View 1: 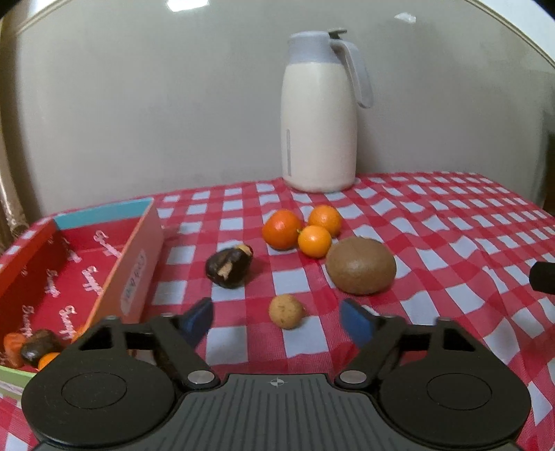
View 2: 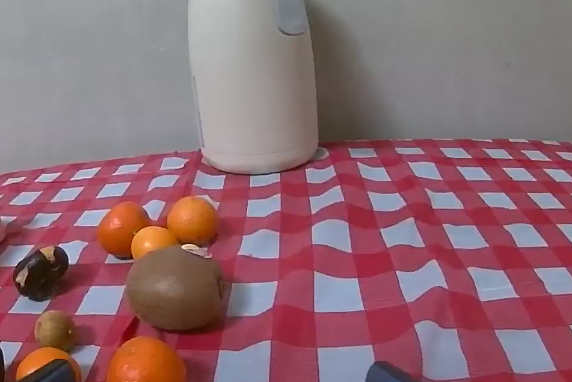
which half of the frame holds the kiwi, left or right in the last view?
left
